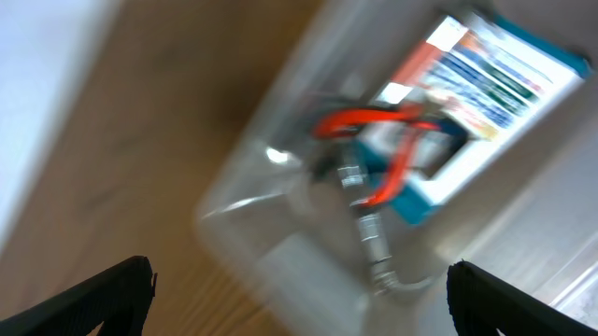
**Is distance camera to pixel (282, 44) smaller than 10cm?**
No.

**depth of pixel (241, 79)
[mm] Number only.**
306

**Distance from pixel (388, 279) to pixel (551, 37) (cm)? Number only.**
23.2

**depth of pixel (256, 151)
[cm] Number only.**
30.3

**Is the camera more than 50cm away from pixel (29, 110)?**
No.

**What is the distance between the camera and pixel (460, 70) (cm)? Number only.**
21.5

